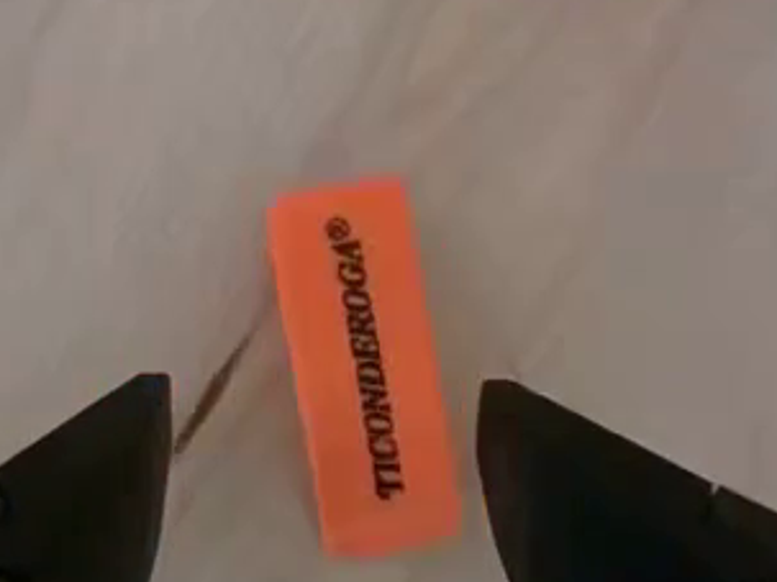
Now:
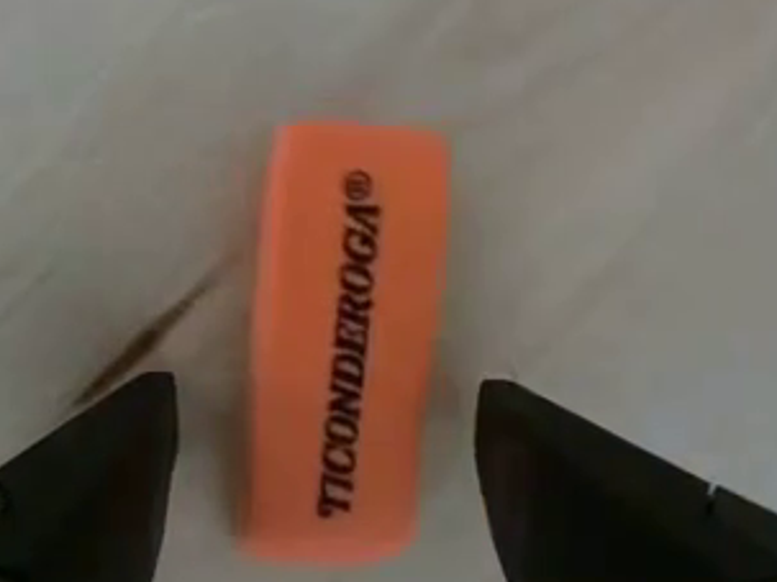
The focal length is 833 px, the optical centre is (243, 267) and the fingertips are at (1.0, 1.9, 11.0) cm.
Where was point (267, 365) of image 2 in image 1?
[303, 380]
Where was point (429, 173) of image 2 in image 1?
[393, 207]
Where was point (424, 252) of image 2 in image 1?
[406, 269]
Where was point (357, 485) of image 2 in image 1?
[404, 469]
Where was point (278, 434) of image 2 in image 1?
[325, 434]
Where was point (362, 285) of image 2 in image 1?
[362, 305]
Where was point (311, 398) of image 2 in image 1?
[347, 402]
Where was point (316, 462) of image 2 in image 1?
[365, 453]
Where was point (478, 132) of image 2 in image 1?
[425, 171]
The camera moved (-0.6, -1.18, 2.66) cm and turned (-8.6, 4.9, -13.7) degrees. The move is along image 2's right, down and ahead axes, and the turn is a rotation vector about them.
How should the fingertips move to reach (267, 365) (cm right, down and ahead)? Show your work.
In image 1: (303, 380)
Lens distortion: small
With the camera's turn undone = (303, 380) rotated by (8.6, -4.9, 13.7) degrees = (219, 258)
Parallax in y = 258 - 365 = -107 px
Pixels from centre = 258 - 267 = -9 px
Depth = (focal length × move down - pixels from centre × move ahead) / parallax = (833 × (-1.18) - (-9) × 2.66) / (-107) = (-982.94 - (-23.94)) / (-107) = -959 / (-107) = 9.0 cm
Right of the camera = (x - centre x) × depth / focal length = (267 - 243) × 9.0 / 833 = 0.3 cm
Down from the camera = (y - centre y) × depth / focal length = (365 - 267) × 9.0 / 833 = 1.1 cm
From the fingertips = (right, down, depth) - fingertips = (0.3, 1.1, 9.0) - (1.0, 1.9, 11.0) = (-0.7, -0.8, -2.0) cm
If I closed now, would that point be between the fingertips? maybe
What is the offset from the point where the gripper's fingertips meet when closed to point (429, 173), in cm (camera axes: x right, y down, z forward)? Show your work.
In image 1: (393, 207)
Lens distortion: small
With the camera's turn undone = (393, 207) rotated by (8.6, -4.9, 13.7) degrees = (348, 111)
Parallax in x = 348 - 429 = -81 px
Pixels from centre = 348 - 243 = 105 px
Depth = (focal length × move right - pixels from centre × move ahead) / parallax = (833 × (-0.6) - 105 × 2.66) / (-81) = (-499.8 - 279.3) / (-81) = -779.1 / (-81) = 9.6 cm
Right of the camera = (x - centre x) × depth / focal length = (429 - 243) × 9.6 / 833 = 2.1 cm
Down from the camera = (y - centre y) × depth / focal length = (173 - 267) × 9.6 / 833 = -1.1 cm
From the fingertips = (right, down, depth) - fingertips = (2.1, -1.1, 9.6) - (1.0, 1.9, 11.0) = (1.1, -3.0, -1.4) cm
If I closed now, would that point be between the fingertips? no
